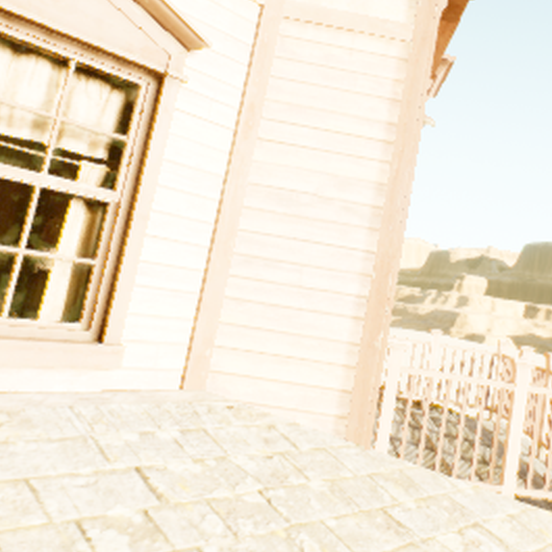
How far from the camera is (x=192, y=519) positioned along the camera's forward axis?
3.37 m

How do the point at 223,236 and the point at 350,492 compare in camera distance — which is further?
the point at 223,236

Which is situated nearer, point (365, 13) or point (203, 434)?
point (203, 434)

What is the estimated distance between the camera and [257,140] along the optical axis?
4.81 meters

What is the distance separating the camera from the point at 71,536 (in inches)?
120

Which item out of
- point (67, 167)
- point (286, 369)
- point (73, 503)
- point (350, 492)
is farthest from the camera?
point (67, 167)

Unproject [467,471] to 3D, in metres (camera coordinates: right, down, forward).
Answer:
(1.68, 1.66, 5.79)

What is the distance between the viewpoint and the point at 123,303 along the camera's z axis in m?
4.34

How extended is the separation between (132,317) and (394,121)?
2.20 meters

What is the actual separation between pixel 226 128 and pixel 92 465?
2250mm

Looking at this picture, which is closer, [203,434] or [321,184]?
[203,434]

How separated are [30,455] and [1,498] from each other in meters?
0.37

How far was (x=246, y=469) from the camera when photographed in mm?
3948

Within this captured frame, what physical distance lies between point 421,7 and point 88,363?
3298 mm

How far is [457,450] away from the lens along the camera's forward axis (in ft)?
15.5

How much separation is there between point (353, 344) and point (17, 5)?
2882 mm

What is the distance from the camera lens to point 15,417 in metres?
3.80

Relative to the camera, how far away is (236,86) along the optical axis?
4670 millimetres

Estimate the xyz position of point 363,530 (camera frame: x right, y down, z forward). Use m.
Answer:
(0.50, 1.31, 3.69)

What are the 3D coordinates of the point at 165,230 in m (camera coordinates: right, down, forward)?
(-0.66, -0.32, 4.48)

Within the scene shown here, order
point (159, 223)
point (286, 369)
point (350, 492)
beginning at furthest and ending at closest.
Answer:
point (286, 369)
point (159, 223)
point (350, 492)

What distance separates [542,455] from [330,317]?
3347mm

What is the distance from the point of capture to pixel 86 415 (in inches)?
158
